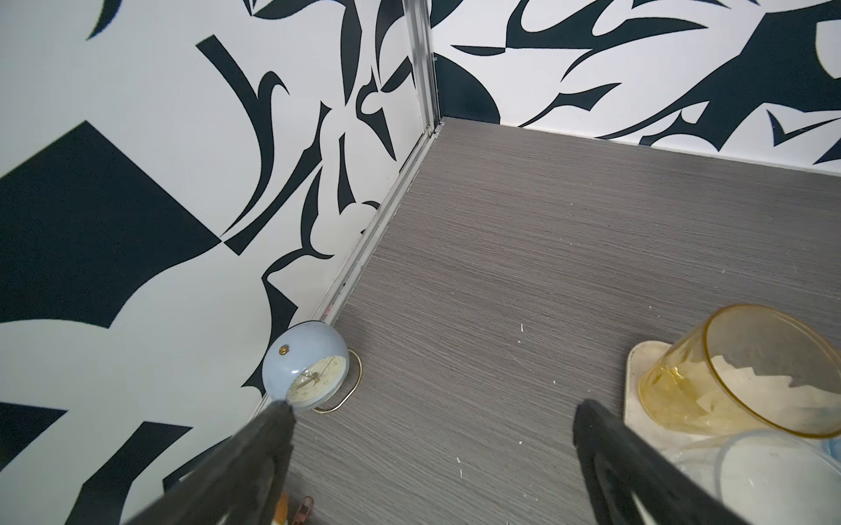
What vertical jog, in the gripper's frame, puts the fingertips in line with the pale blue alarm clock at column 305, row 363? 13.7 cm down.
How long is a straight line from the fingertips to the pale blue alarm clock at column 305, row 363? Around 23.9 cm.
